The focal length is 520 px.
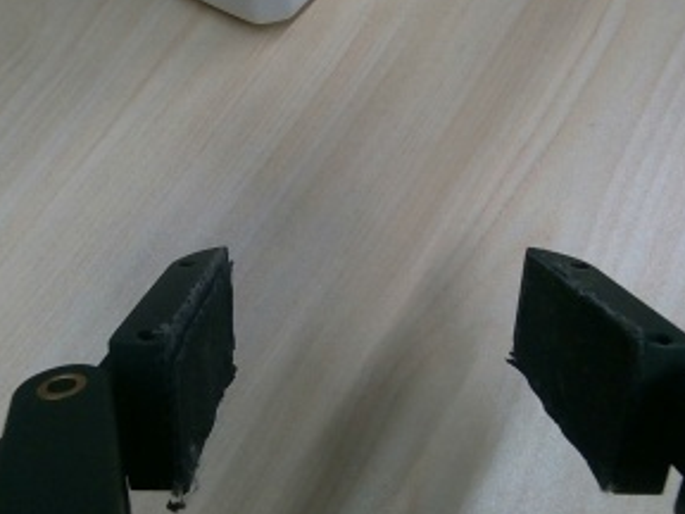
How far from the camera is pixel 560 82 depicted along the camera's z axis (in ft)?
0.501

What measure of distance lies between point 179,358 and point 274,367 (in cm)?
6.2

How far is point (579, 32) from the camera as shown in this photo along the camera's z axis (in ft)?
0.516

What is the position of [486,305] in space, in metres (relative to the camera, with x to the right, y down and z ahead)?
(0.037, 0.013, 0.136)

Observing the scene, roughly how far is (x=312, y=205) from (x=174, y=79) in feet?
0.190

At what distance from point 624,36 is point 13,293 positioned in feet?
0.629

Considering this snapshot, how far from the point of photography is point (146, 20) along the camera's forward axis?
0.157m

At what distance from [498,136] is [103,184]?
113 millimetres

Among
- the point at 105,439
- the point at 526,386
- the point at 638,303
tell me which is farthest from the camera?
the point at 526,386

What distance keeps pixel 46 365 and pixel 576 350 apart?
0.407ft

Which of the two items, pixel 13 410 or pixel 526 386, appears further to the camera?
pixel 526 386

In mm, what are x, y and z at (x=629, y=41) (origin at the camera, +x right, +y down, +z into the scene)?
(87, -66, 157)

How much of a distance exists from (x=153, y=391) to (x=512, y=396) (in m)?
0.093

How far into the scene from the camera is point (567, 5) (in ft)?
0.523

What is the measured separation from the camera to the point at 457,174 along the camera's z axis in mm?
145

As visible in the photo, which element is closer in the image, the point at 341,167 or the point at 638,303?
the point at 638,303

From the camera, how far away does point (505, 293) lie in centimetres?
13.7

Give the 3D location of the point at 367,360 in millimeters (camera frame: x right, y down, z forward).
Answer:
(6, 26, 132)

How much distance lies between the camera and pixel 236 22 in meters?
0.157

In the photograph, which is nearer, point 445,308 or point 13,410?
point 13,410

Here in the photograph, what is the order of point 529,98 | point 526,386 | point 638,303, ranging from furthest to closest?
point 529,98
point 526,386
point 638,303

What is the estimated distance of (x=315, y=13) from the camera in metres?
0.158

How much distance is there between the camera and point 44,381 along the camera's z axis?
0.067 meters
